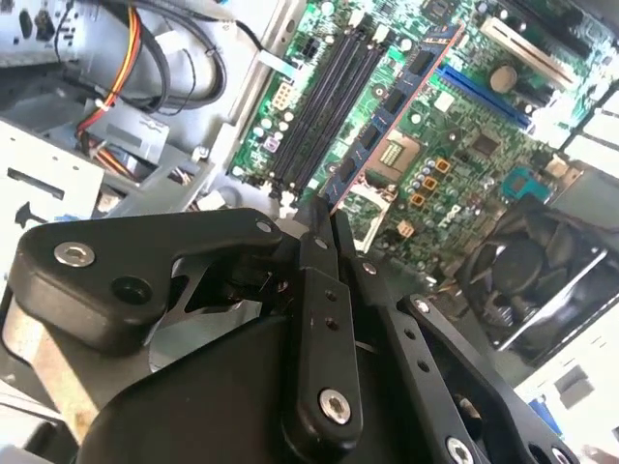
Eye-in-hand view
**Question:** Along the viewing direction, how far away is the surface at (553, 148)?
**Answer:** 329 mm

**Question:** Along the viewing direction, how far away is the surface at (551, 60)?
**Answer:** 289 mm

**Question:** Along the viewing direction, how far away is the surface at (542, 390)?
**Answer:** 247 mm

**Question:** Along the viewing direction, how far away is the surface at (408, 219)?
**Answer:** 366 mm

